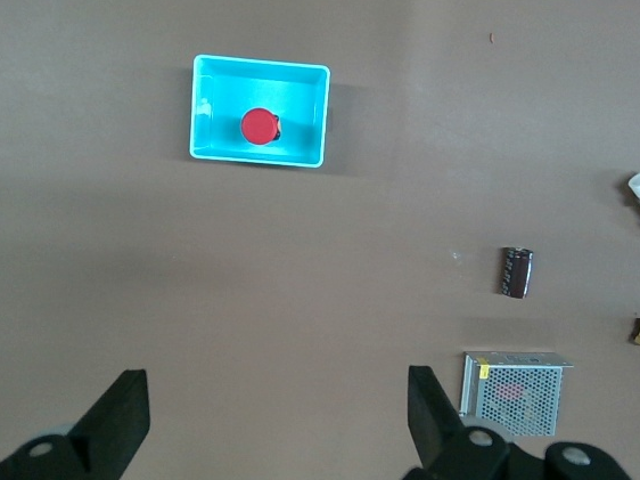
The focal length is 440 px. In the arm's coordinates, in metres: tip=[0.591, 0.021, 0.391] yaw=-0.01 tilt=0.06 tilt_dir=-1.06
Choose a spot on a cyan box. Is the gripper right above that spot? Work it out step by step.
Cyan box: pixel (311, 116)
Spot straight below the gripper: (290, 216)
Error right in the picture ≈ 0.029 m
Error up in the picture ≈ 0.122 m
Picture right, in the arm's axes = (cos(yaw), sin(yaw)) = (cos(-0.01), sin(-0.01)) = (1.000, -0.010)
Picture up, in the arm's axes = (-sin(yaw), cos(yaw)) = (0.010, 1.000)
Move = error right × picture right + error up × picture up = 0.029 × (1.000, -0.010) + 0.122 × (0.010, 1.000) = (0.030, 0.122) m
Target = tip + move = (0.591, 0.021) + (0.030, 0.122) = (0.621, 0.143) m
Length of the move = √(0.030² + 0.122²) = 0.126 m
Lined up (within 0.02 m)? 0.126 ≥ 0.02, so no
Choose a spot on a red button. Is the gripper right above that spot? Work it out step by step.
Red button: pixel (261, 124)
Spot straight below the gripper: (290, 216)
Error right in the picture ≈ -0.027 m
Error up in the picture ≈ 0.110 m
Picture right, in the arm's axes = (cos(yaw), sin(yaw)) = (cos(-0.01), sin(-0.01)) = (1.000, -0.010)
Picture up, in the arm's axes = (-sin(yaw), cos(yaw)) = (0.010, 1.000)
Move = error right × picture right + error up × picture up = -0.027 × (1.000, -0.010) + 0.110 × (0.010, 1.000) = (-0.026, 0.110) m
Target = tip + move = (0.591, 0.021) + (-0.026, 0.110) = (0.565, 0.131) m
Length of the move = √((-0.026)² + 0.110²) = 0.113 m
Lined up (within 0.02 m)? 0.113 ≥ 0.02, so no
